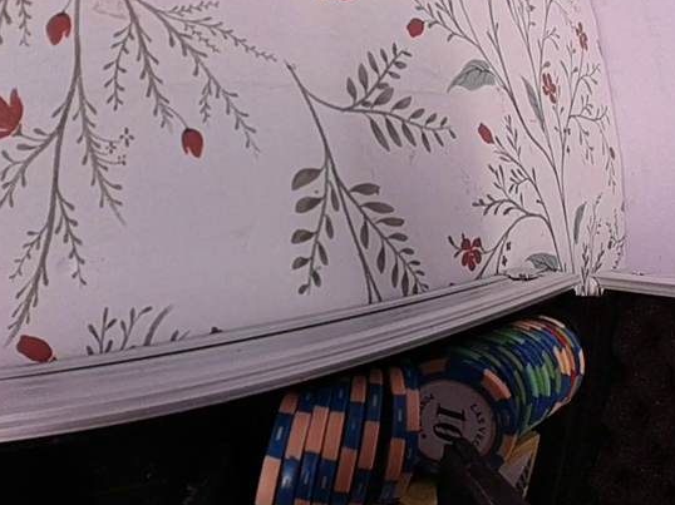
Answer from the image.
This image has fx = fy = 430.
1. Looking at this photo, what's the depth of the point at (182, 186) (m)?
0.096m
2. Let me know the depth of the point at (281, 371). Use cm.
7.8cm
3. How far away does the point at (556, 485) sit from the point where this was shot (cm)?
14.3cm
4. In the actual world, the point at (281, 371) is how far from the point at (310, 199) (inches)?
2.1in
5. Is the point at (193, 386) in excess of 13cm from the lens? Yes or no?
no
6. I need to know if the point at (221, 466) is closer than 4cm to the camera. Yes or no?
no
